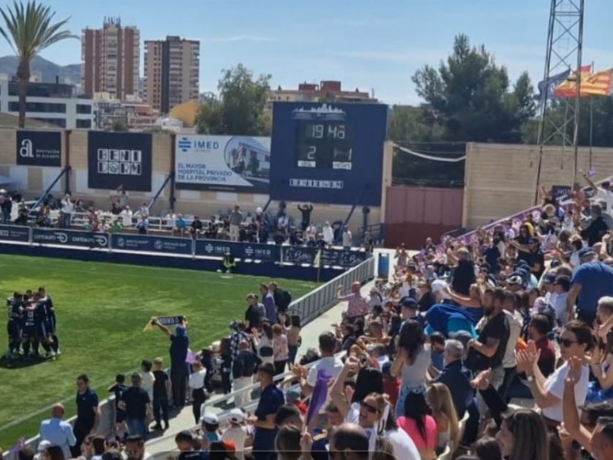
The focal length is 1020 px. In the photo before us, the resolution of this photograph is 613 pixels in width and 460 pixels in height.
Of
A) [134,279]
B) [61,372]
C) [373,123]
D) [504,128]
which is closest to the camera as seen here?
[61,372]

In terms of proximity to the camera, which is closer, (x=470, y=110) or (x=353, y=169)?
(x=353, y=169)

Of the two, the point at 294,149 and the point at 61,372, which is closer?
the point at 61,372

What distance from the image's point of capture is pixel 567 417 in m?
6.04

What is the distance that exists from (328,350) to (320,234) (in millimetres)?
30792

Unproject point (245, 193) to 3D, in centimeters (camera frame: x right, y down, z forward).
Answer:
(-263, -156, 4415)

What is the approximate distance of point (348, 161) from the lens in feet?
137

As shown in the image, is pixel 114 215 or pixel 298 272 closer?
pixel 298 272

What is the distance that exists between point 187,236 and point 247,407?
27.8 m

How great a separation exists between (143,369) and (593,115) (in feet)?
159

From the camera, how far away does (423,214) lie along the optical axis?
4271cm

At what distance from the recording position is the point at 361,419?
6.51 m

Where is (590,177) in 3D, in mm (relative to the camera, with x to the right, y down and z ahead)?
(9447, -1757, 34421)

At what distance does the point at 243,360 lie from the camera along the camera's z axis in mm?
16378

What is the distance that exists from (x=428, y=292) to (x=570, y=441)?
760 cm

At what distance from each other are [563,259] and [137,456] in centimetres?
749

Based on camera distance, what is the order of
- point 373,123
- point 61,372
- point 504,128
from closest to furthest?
point 61,372 < point 373,123 < point 504,128

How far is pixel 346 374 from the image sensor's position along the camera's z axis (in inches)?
316

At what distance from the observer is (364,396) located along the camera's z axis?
810 cm

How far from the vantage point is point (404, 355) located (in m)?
8.11

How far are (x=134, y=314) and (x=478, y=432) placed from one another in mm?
20497

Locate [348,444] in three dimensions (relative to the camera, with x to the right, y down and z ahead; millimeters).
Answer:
(212, 1082, 5177)

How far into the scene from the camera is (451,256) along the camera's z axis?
1754cm
